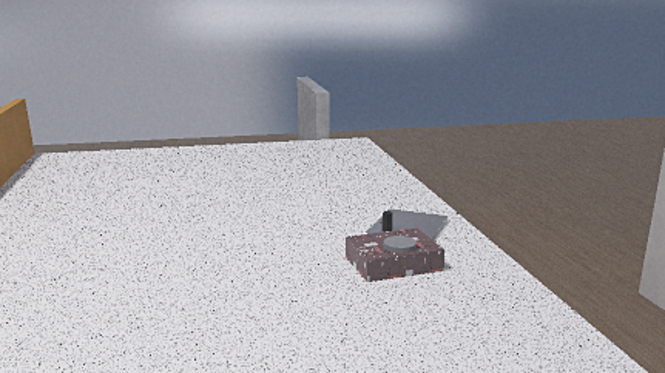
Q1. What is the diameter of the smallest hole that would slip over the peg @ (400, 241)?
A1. 1.8 inches.

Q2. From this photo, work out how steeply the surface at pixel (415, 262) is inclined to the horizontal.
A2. 89 deg.

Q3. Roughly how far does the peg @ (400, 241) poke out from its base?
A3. 0.3 inches.

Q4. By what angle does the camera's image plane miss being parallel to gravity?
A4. 17 deg.

